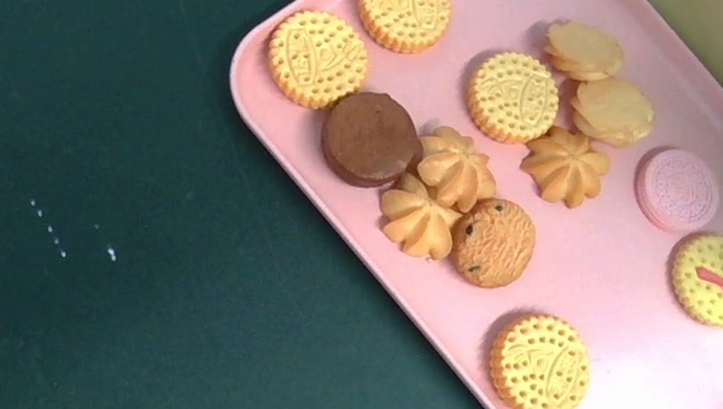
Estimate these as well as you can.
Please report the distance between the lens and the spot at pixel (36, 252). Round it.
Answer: 10 inches
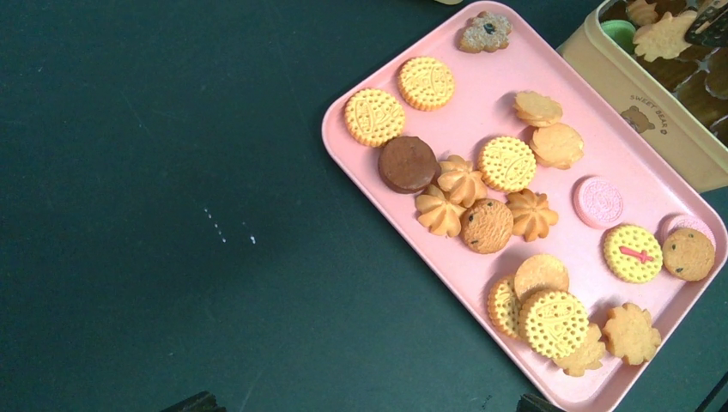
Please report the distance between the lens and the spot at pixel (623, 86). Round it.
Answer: 12 inches
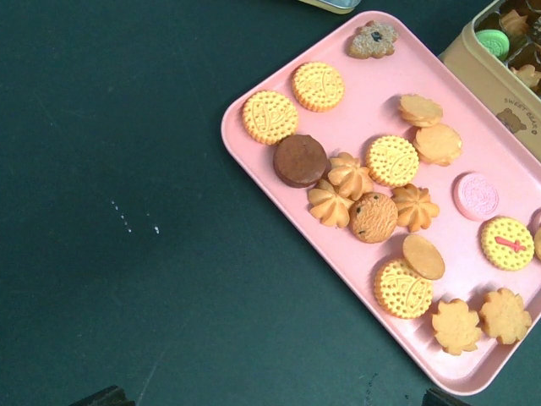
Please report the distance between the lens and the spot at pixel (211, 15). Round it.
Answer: 14 inches
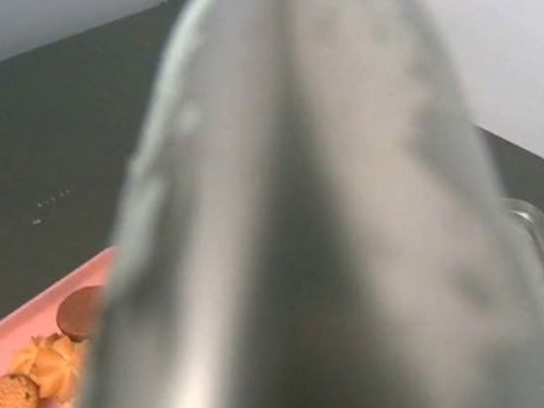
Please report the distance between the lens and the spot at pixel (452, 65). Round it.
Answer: 24 inches
